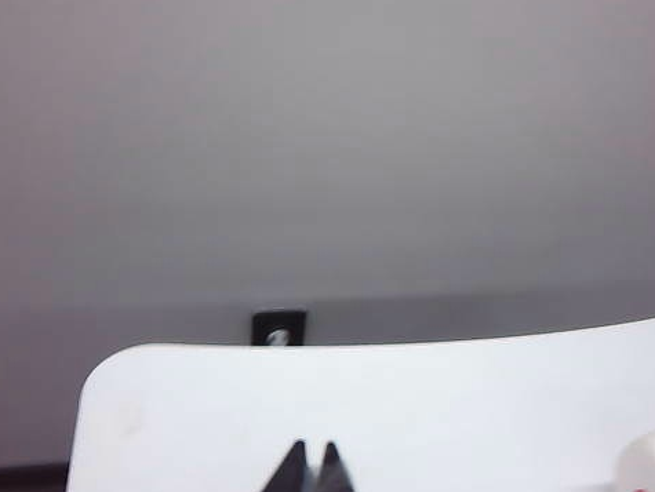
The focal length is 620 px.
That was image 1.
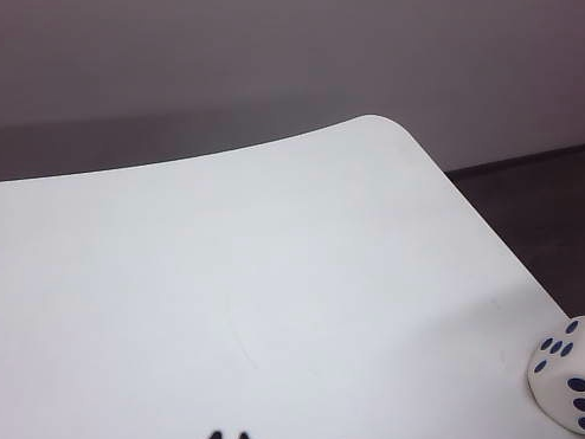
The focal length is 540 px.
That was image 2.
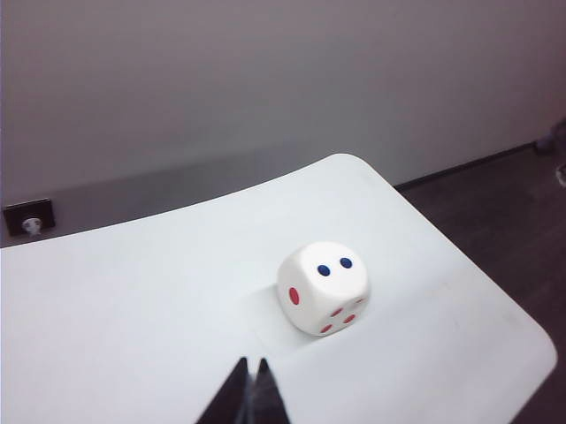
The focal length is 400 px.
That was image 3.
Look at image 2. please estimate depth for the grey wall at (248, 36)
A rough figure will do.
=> Maybe 939 mm.
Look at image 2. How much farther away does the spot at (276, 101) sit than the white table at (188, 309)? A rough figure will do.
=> The spot at (276, 101) is farther by 652 mm.
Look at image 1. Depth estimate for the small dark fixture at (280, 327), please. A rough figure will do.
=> The small dark fixture at (280, 327) sits about 1045 mm away.
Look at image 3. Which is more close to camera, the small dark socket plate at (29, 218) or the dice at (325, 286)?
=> That would be the dice.
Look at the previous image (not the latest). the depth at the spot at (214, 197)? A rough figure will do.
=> Roughly 553 mm.
